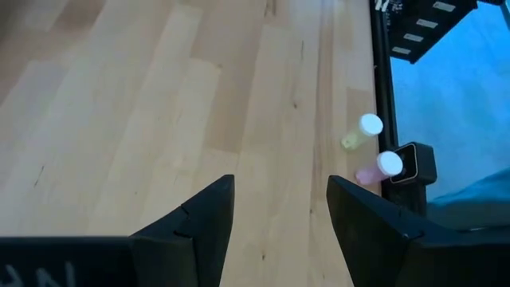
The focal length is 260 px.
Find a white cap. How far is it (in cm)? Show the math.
Location: (390, 164)
Endpoints: (377, 163), (402, 163)
Size in pixels = 402 - 377 = 25 px
True size ≈ 2.9 cm
Distance from the camera = focal length · true size / size in pixels = 260 · 2.9 / 25 = 30.2 cm
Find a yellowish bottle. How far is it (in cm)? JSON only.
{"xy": [367, 130], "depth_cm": 29.2}
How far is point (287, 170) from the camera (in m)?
0.323
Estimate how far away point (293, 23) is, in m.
0.424
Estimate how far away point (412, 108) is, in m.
1.509
